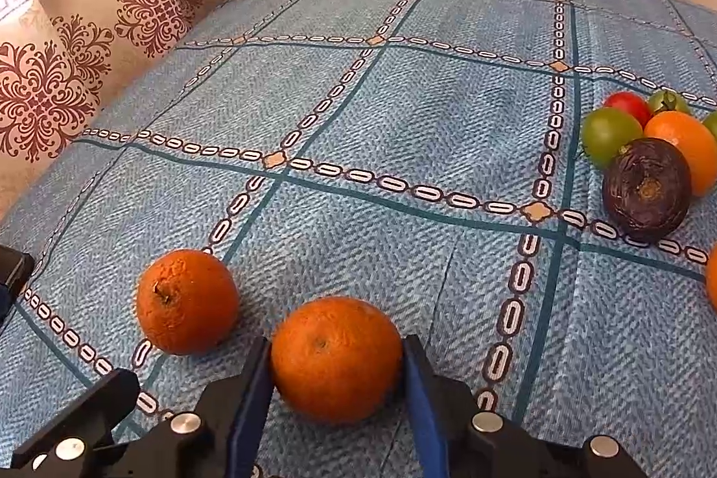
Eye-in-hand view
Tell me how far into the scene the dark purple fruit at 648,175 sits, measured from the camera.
Approximately 12 cm.

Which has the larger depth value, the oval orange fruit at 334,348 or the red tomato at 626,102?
The red tomato.

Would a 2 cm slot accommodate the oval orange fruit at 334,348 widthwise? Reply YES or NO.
NO.

